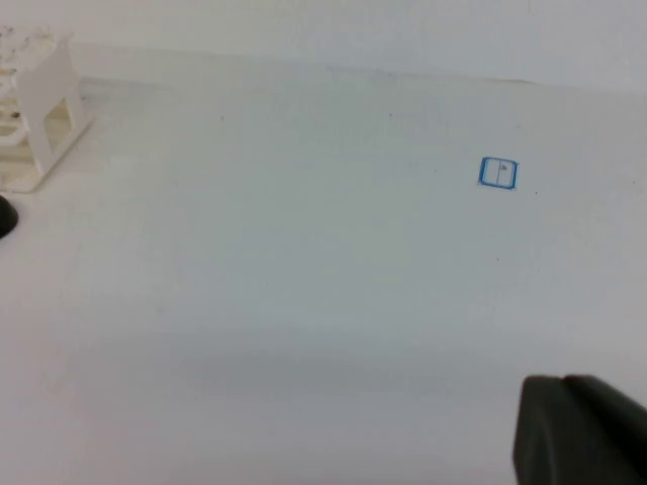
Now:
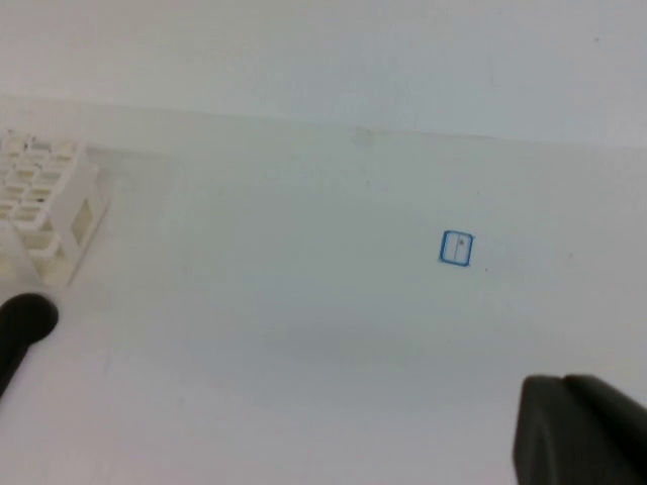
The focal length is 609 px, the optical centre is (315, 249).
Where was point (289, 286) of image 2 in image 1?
[302, 201]
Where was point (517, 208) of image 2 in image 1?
[564, 141]
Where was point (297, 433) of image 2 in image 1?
[314, 344]
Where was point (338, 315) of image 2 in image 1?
[361, 230]
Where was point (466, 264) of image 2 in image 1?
[511, 187]
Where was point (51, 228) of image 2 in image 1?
[17, 115]
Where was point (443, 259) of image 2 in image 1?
[483, 181]
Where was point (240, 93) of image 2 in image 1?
[247, 29]
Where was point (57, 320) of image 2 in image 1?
[16, 223]
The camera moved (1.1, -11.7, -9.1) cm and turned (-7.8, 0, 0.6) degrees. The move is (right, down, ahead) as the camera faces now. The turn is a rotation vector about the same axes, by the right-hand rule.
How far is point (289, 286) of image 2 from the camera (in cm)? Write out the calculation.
Match in image 1: (302, 201)
Lens distortion: small
Without the rotation = (302, 201) rotated by (7.8, 0, -0.6) degrees = (301, 116)
Shift in y = 116 - 286 = -170 px
Pixels from centre = 116 - 249 = -133 px
Depth = (focal length * move down - pixels from centre * move ahead) / shift = (609 * (-11.7) - (-133) * (-9.1)) / (-170) = (-7125.3 - 1210.3) / (-170) = -8335.6 / (-170) = 49.0 cm
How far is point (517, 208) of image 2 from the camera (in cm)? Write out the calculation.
Match in image 1: (564, 141)
Lens distortion: small
Without the rotation = (564, 141) rotated by (7.8, 0, -0.6) degrees = (571, 50)
Shift in y = 50 - 208 = -158 px
Pixels from centre = 50 - 249 = -199 px
Depth = (focal length * move down - pixels from centre * move ahead) / shift = (609 * (-11.7) - (-199) * (-9.1)) / (-158) = (-7125.3 - 1810.9) / (-158) = -8936.2 / (-158) = 56.6 cm
